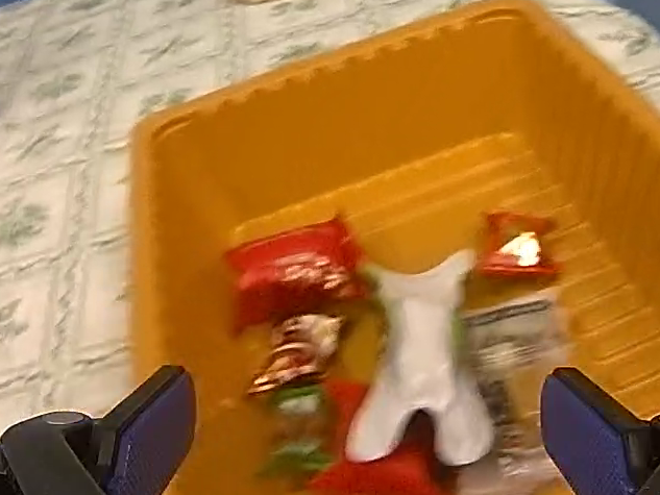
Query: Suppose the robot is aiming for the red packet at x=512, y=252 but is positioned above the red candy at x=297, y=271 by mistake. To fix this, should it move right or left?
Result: right
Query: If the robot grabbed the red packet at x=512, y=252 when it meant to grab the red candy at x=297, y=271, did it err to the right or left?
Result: right
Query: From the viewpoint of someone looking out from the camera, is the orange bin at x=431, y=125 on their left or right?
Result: right
